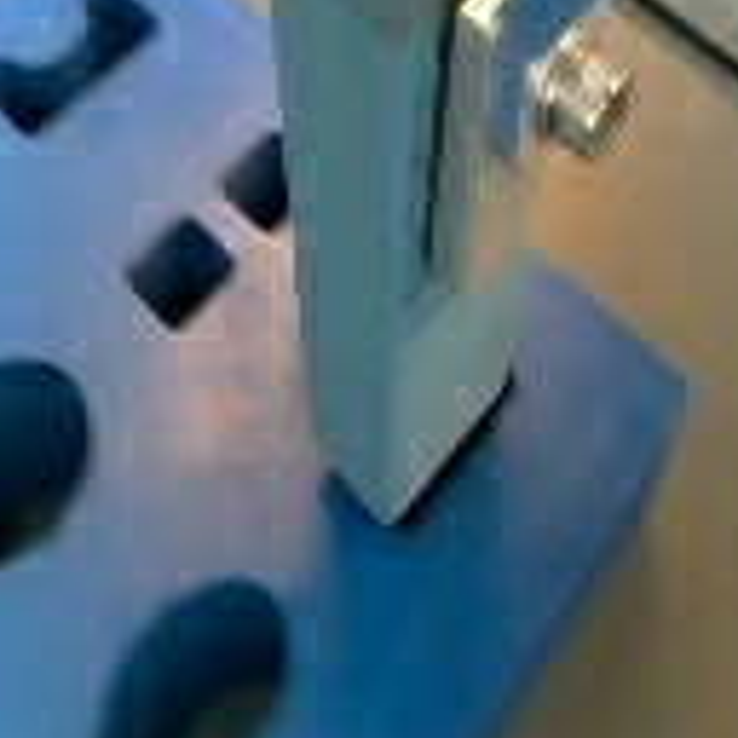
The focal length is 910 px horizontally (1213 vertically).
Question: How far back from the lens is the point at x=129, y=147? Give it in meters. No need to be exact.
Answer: 0.25

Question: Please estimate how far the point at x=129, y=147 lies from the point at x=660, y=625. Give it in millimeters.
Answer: 175

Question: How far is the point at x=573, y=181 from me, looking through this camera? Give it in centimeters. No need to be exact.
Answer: 31

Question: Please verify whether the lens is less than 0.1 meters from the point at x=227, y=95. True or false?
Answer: false

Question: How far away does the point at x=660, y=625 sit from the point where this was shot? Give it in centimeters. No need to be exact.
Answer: 24

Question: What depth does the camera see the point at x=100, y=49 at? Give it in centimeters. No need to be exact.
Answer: 29

